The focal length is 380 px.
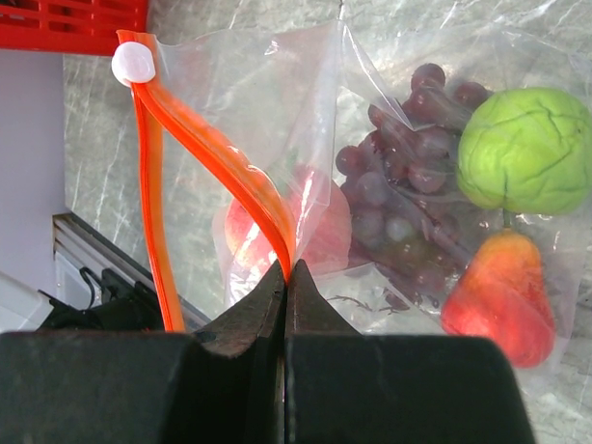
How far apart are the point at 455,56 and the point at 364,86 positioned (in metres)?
0.069

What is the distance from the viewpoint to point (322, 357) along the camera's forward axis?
0.107 feet

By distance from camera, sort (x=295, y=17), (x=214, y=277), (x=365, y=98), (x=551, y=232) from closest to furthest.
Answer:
(x=551, y=232)
(x=365, y=98)
(x=295, y=17)
(x=214, y=277)

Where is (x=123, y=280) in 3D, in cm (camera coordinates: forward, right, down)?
(57.4, -25.9, 8.8)

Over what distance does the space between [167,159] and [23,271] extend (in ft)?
1.483

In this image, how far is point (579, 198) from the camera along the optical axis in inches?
7.82

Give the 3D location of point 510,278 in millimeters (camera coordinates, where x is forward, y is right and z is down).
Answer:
(225, 130, 34)

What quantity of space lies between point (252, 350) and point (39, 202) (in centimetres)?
76.6

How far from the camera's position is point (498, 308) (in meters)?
0.220

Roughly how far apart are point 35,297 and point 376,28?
45.4 centimetres

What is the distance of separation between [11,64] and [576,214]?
2.405ft

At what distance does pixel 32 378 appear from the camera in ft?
0.105

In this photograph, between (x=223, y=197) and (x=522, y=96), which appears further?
(x=223, y=197)

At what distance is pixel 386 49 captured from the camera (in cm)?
27.5

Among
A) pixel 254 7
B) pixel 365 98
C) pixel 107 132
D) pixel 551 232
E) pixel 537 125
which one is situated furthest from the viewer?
pixel 107 132

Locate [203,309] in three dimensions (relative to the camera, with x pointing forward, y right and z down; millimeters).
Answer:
(468, -113, 107)

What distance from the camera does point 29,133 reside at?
62.4cm

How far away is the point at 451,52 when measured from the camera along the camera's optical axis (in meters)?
0.248

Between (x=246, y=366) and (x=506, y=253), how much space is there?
227mm

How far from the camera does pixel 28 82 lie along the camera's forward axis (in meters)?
0.598

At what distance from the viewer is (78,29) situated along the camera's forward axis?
0.383 meters

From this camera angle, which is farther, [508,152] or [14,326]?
[14,326]

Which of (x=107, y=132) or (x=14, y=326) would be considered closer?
(x=14, y=326)
